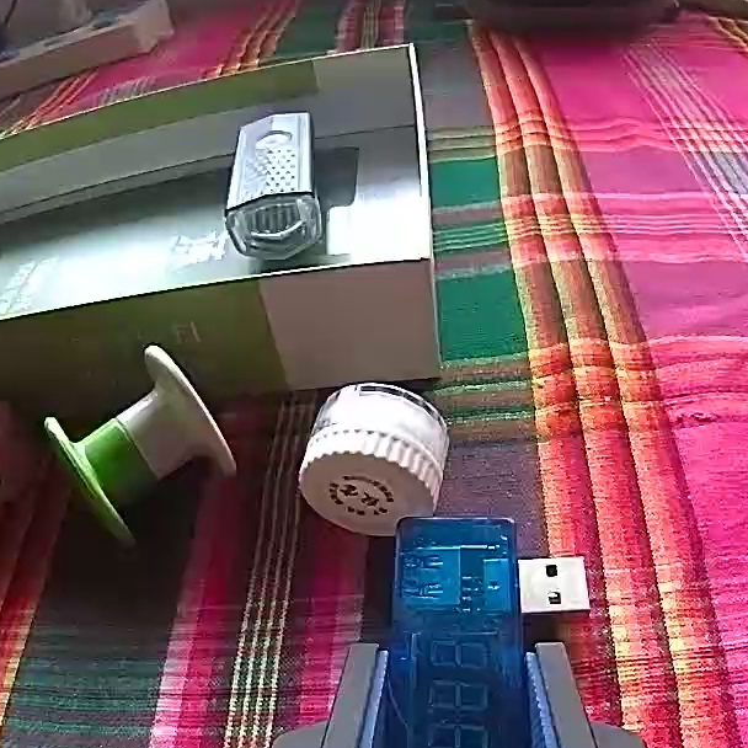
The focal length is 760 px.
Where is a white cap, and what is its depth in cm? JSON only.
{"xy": [374, 466], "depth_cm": 13.9}
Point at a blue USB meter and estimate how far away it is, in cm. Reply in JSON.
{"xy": [455, 694], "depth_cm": 11.7}
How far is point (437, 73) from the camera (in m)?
0.323
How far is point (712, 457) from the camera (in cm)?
15.9
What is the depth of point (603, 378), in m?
0.176
